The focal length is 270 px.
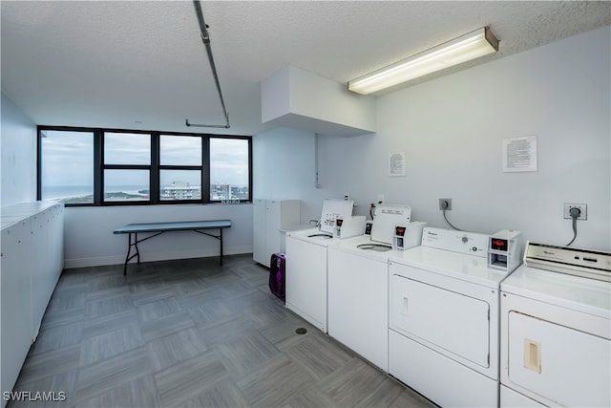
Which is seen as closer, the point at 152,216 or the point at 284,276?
the point at 284,276

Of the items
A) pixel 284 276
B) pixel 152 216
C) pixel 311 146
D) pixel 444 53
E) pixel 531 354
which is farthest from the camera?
pixel 152 216

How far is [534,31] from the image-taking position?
1819mm

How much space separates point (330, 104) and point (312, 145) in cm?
148

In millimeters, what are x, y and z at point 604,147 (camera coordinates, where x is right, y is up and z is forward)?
(1981, 373, 1774)

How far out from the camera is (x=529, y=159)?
2.07 m

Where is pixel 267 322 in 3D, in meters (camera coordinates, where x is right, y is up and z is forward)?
(-0.40, -1.27, 2.87)

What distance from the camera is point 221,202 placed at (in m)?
5.73

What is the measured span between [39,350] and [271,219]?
9.80 ft

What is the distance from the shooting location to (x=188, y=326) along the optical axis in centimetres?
280

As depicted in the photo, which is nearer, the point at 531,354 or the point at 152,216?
the point at 531,354

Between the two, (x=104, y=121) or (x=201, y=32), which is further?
(x=104, y=121)

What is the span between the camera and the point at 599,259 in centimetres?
162

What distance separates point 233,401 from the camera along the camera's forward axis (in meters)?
1.83

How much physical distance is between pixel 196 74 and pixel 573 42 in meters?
3.01

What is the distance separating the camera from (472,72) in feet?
7.77

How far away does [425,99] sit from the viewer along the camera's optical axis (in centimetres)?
270

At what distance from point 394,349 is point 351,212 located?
150 cm

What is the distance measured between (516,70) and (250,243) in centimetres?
505

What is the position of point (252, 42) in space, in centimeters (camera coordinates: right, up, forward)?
(-39, 120, 199)

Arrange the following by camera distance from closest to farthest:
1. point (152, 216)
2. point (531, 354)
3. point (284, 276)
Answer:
point (531, 354) → point (284, 276) → point (152, 216)

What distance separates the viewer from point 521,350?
1465 millimetres

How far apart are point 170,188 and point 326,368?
455 centimetres
